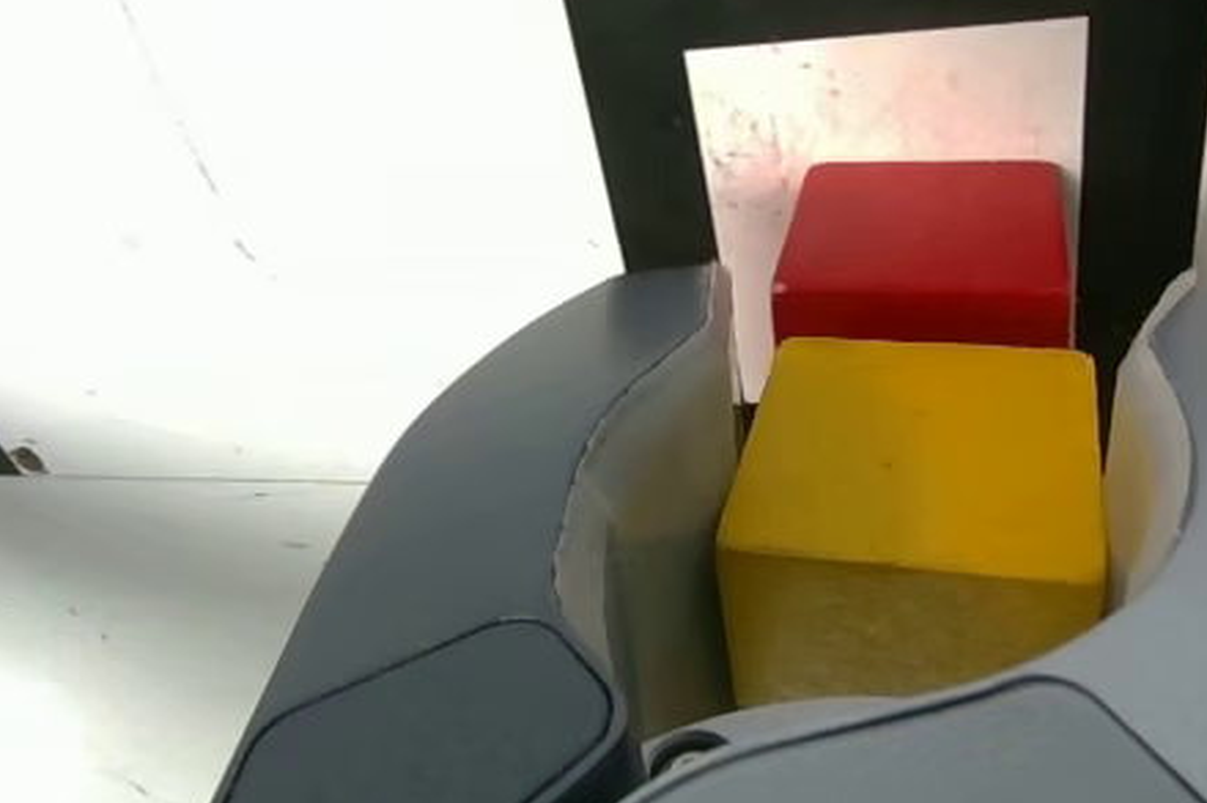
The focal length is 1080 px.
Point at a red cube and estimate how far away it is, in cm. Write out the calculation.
Pixel: (906, 250)
Endpoints: (783, 254), (1068, 254)
Span in pixels = 1068 - 783 = 285 px
True span: about 4.0 cm
Distance from the camera = focal length * true span / span in pixels = 1080 * 4.0 / 285 = 15.2 cm
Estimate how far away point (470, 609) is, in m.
0.077
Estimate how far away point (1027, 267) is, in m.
0.145
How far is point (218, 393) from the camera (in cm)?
23.5
